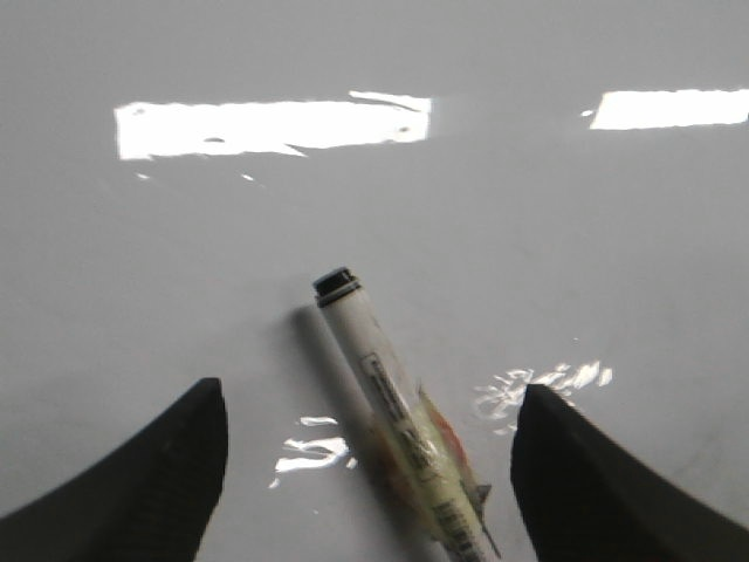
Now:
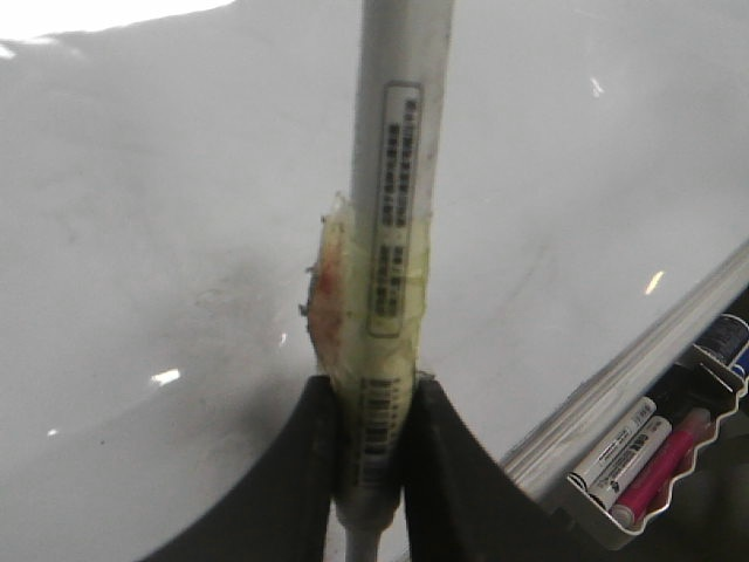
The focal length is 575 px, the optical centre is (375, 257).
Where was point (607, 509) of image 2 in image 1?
out of view
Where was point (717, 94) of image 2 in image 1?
out of view
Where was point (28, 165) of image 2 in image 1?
[391, 318]
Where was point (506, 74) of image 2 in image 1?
[700, 288]
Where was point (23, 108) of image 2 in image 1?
[394, 283]
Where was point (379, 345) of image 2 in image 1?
moved
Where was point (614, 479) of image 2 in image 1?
out of view
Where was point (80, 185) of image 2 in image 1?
[414, 334]
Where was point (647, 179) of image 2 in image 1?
out of view
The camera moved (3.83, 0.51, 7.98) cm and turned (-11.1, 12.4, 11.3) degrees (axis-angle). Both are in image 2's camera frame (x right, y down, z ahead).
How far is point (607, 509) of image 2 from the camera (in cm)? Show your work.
Match in image 1: out of view, so can't triangulate
Depth by eye ≈ 36.5 cm
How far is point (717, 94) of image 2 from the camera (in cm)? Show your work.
Match in image 1: out of view, so can't triangulate
Depth by eye ≈ 35.6 cm
